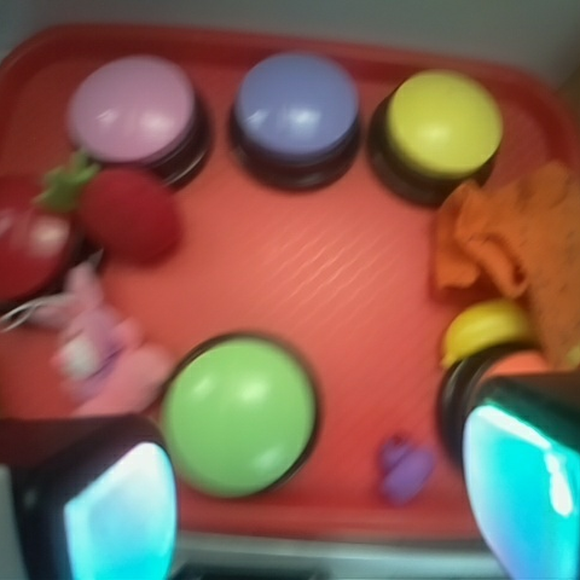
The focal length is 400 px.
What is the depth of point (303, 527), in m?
0.211
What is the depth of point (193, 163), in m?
0.246
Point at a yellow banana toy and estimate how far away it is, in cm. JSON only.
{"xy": [492, 323], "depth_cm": 22.7}
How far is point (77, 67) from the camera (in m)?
0.270
